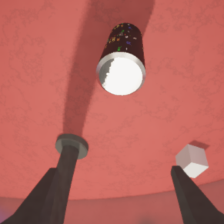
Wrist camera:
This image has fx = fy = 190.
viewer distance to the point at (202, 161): 416 mm
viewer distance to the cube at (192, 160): 408 mm
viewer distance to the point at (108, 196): 690 mm
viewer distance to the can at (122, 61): 179 mm
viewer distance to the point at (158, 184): 593 mm
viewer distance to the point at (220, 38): 267 mm
